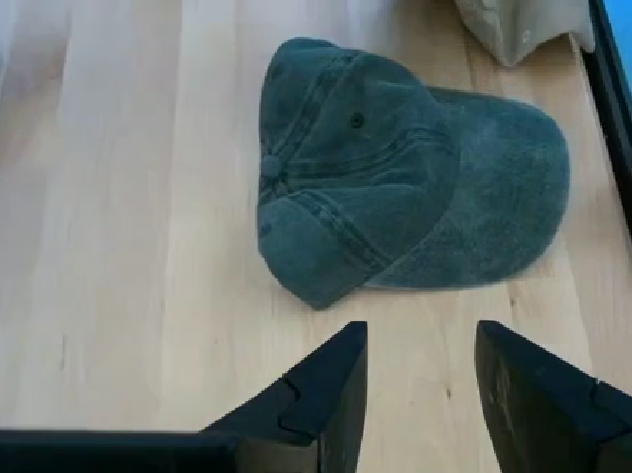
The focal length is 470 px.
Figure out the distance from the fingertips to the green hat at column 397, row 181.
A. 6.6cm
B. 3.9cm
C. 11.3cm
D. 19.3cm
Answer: D
